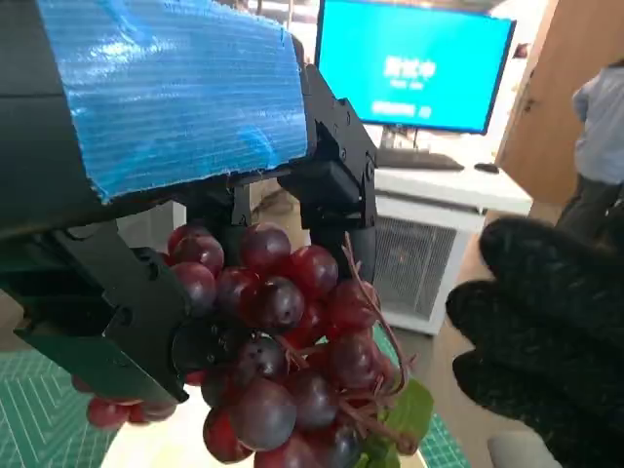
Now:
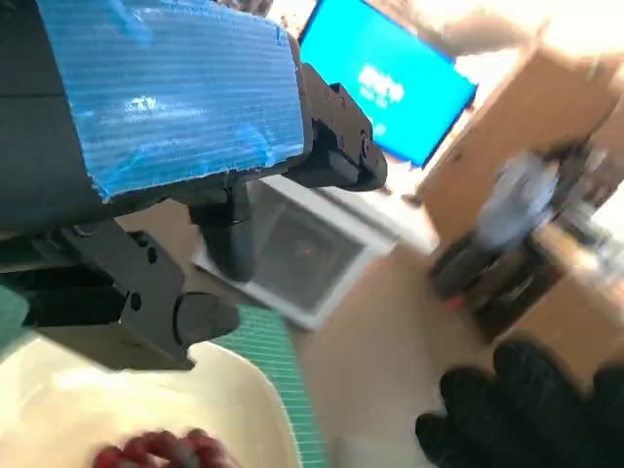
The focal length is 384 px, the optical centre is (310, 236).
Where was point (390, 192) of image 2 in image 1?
[461, 167]
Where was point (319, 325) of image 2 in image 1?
[436, 326]
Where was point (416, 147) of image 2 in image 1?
[470, 115]
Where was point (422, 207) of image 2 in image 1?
[501, 172]
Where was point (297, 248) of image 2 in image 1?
[388, 257]
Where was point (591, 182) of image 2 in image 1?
out of view
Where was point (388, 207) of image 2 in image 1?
[464, 182]
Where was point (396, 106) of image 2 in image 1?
[432, 83]
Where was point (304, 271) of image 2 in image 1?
[404, 278]
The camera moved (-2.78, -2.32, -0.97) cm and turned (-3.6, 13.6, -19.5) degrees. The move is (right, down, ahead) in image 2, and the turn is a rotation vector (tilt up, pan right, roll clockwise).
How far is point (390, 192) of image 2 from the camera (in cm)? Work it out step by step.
Same point in image 1: (461, 167)
Lens distortion: small
With the camera's turn undone = (461, 167) rotated by (3.6, -13.6, 19.5) degrees = (383, 184)
Parallax in y = 184 - 192 = -8 px, too small to triangulate
Estimated depth ≈ 146.3 cm
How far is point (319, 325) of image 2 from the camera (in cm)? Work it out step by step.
Same point in image 1: (436, 326)
Lens distortion: small
With the camera's turn undone = (436, 326) rotated by (3.6, -13.6, 19.5) degrees = (310, 318)
Parallax in x = 310 - 319 = -9 px, too small to triangulate
Estimated depth ≈ 186.0 cm
